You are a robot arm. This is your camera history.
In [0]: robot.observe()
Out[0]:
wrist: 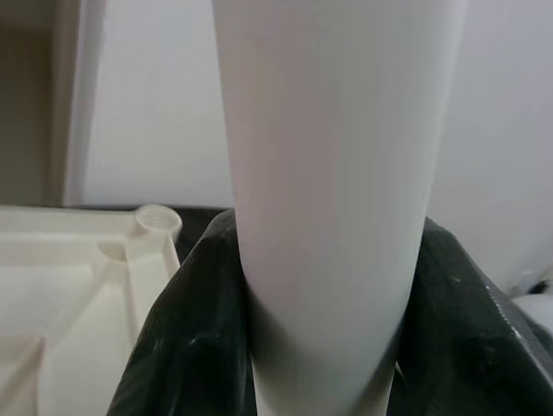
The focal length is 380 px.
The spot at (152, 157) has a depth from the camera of 17.4 inches.
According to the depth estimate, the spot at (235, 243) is 2.7 inches from the camera.
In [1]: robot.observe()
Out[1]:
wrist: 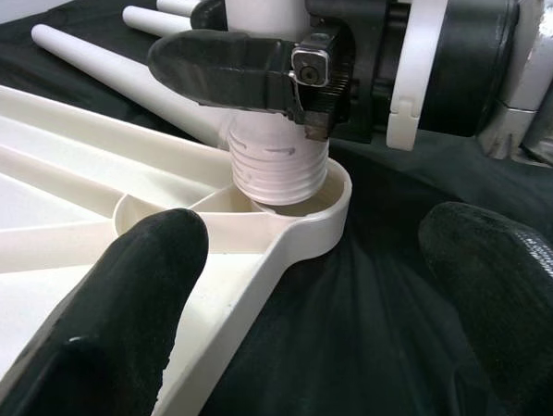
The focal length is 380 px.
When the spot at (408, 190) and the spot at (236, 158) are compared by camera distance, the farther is the spot at (408, 190).
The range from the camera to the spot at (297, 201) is 7.2 inches.
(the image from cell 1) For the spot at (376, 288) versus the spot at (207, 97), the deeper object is the spot at (376, 288).
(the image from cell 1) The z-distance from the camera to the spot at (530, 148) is 4.5 inches.
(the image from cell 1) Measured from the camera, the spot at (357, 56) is 4.5 inches away.
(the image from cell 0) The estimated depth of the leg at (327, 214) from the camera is 2.1 inches.
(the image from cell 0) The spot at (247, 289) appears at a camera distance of 2.6 inches.
